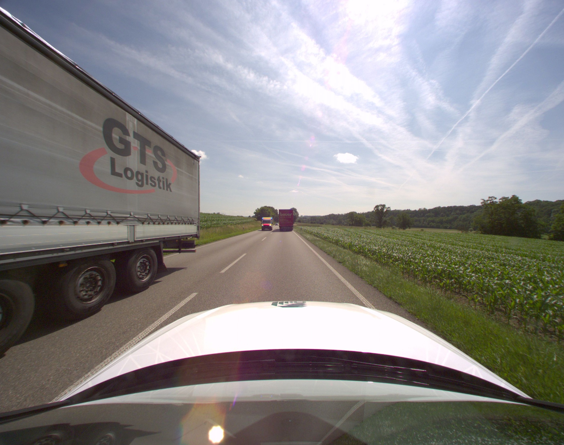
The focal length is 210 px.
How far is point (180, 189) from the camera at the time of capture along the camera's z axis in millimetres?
6501

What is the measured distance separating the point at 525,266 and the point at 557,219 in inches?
3413

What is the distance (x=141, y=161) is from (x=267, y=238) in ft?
52.9

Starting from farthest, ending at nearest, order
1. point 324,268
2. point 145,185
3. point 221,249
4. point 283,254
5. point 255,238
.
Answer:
point 255,238
point 221,249
point 283,254
point 324,268
point 145,185

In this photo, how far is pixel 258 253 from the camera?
10.4m

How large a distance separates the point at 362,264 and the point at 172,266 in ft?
19.7

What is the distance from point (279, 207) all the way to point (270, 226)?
6.55 meters

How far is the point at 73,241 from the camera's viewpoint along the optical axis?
3197 millimetres

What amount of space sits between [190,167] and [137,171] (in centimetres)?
271

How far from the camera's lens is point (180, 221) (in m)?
6.49

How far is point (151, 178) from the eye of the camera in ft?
16.6

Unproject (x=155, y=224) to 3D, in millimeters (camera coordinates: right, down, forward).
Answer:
(-3208, 82, 5175)

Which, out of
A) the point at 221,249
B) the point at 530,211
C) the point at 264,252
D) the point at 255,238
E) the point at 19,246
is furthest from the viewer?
the point at 530,211

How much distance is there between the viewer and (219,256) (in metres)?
9.99

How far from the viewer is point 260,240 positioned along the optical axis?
733 inches

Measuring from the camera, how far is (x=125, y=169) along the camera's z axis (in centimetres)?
420

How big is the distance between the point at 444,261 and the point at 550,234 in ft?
318

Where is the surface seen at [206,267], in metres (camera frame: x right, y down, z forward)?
(-2.83, 1.61, 7.51)

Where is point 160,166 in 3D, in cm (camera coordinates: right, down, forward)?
(-322, -140, 540)

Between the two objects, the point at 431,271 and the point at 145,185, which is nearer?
the point at 145,185

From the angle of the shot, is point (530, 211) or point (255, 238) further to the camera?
point (530, 211)

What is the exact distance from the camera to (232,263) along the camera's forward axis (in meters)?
8.04

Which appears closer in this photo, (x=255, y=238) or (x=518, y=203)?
(x=255, y=238)
